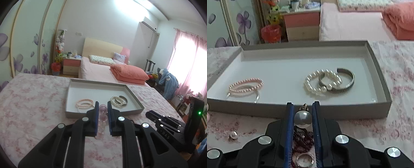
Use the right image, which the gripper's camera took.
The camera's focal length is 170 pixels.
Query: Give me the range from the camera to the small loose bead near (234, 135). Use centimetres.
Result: 22.6 centimetres
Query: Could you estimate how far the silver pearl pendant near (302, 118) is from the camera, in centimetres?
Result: 11.9 centimetres
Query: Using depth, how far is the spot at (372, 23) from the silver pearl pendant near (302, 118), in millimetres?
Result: 1487 millimetres
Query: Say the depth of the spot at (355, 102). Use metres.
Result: 0.266 metres
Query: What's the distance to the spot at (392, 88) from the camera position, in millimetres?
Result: 282 millimetres
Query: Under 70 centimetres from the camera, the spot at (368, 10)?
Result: No
